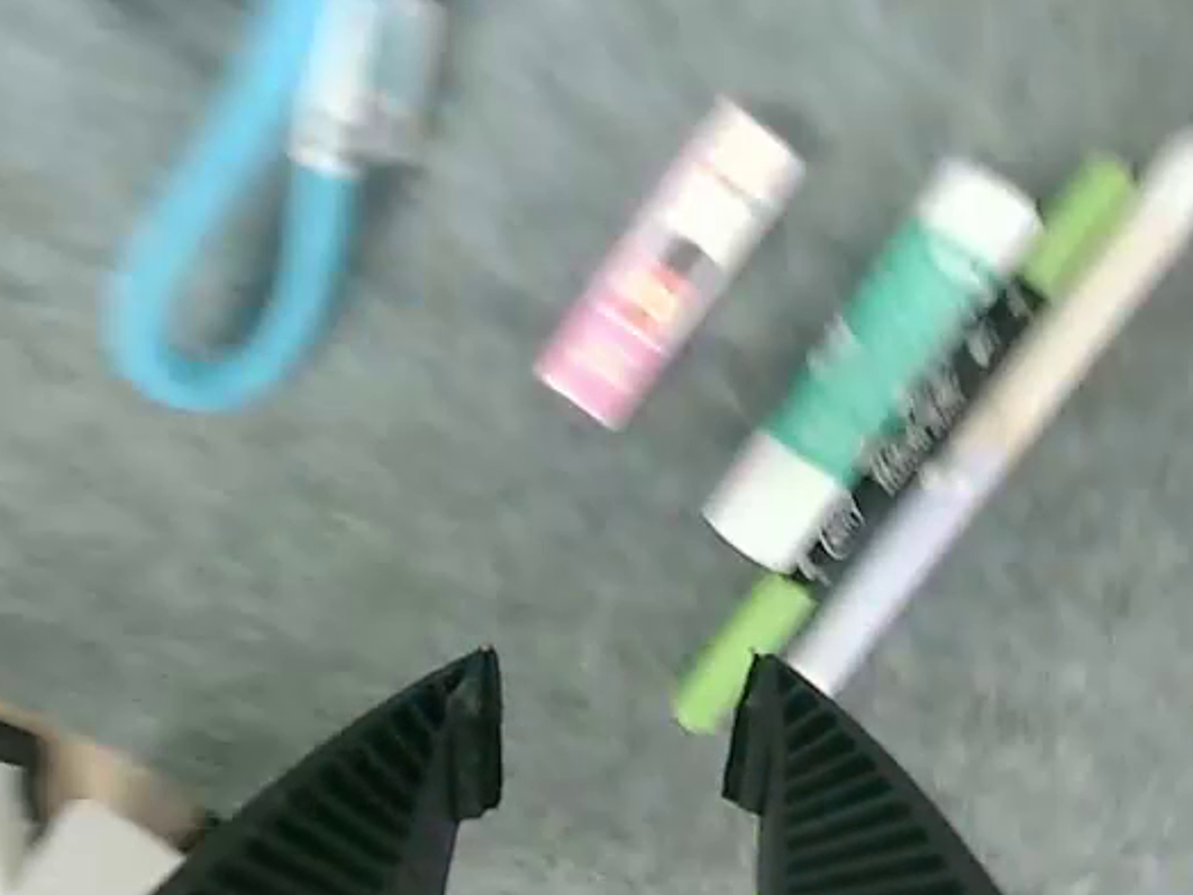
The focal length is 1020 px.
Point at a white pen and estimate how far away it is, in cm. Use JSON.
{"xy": [1185, 185], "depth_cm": 19.7}
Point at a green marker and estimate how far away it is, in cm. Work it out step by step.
Location: (1087, 212)
Endpoints: (686, 725), (1126, 164)
Size in the image = sqrt((1126 - 686)^2 + (725 - 164)^2) = 713 px
Physical size ≈ 14.3 cm
Distance from the camera = focal length * physical size / size in the image = 1020 * 14.3 / 713 = 20.5 cm
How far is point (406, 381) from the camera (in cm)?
20.4
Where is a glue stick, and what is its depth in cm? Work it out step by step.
Location: (941, 269)
Endpoints: (743, 550), (1004, 180)
Size in the image = sqrt((1004 - 743)^2 + (550 - 180)^2) = 453 px
Physical size ≈ 8.1 cm
Distance from the camera = focal length * physical size / size in the image = 1020 * 8.1 / 453 = 18.2 cm
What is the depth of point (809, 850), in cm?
9.6
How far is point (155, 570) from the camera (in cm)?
21.3
